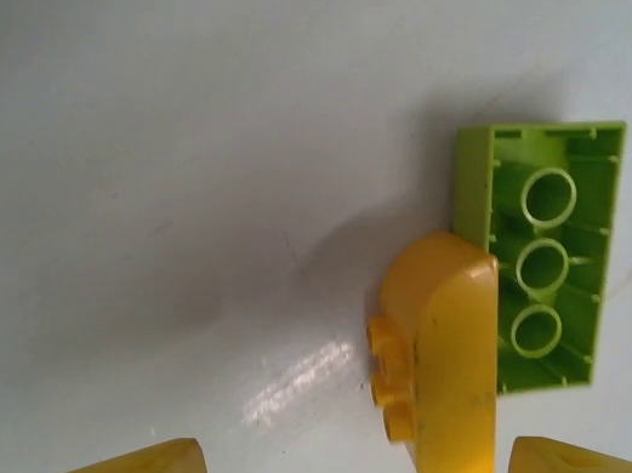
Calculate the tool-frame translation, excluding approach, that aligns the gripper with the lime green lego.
For the TCP to aim directly at the lime green lego, the required in-plane correction is 4.2 centimetres right and 4.5 centimetres up.
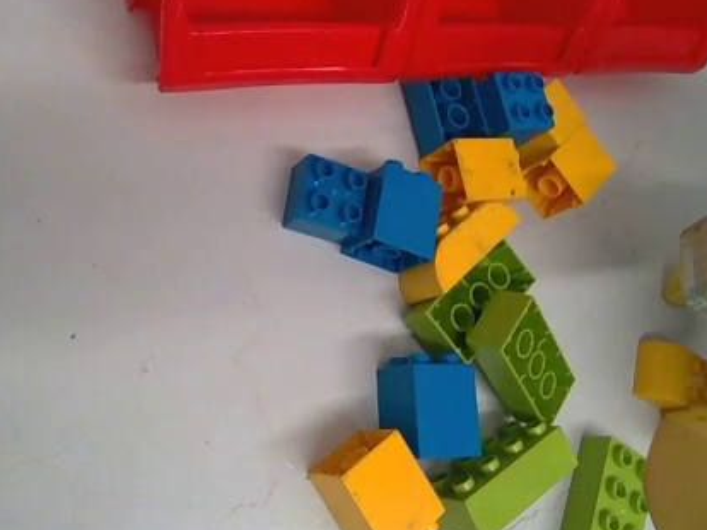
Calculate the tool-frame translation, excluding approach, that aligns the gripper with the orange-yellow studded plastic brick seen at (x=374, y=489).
For the TCP to aim directly at the orange-yellow studded plastic brick seen at (x=374, y=489), the required in-plane correction is 2.7 centimetres right and 13.8 centimetres down.
